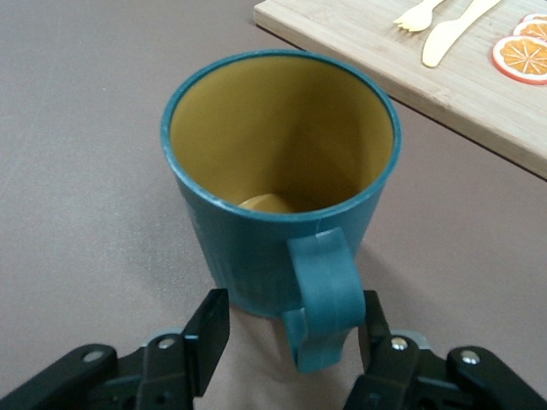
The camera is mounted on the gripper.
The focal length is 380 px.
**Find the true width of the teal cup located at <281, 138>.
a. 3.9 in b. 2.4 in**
b. 2.4 in

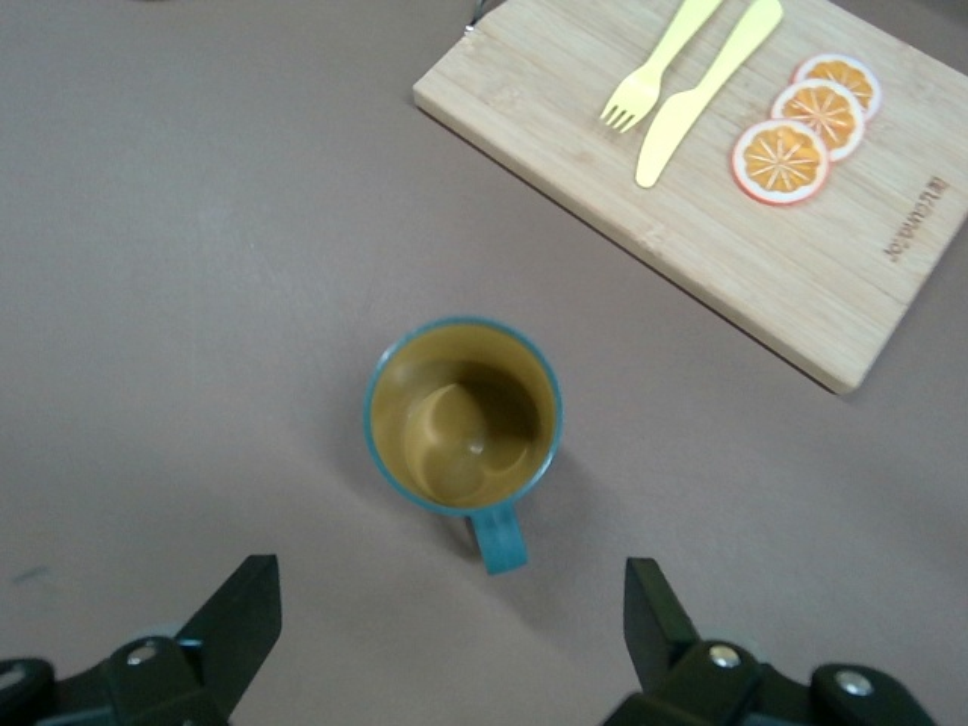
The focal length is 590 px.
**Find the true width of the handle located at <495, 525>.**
0.7 in.

